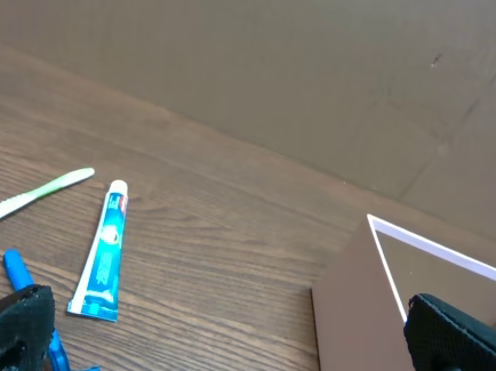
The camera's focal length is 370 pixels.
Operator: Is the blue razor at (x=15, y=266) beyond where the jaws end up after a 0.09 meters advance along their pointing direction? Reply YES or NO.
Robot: YES.
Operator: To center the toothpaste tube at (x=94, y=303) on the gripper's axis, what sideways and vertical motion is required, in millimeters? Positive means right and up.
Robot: -93, -121
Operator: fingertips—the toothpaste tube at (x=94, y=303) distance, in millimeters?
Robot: 196
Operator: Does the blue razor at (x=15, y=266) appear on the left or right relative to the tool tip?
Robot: left
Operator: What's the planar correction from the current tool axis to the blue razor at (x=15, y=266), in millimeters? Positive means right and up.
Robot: -146, -95
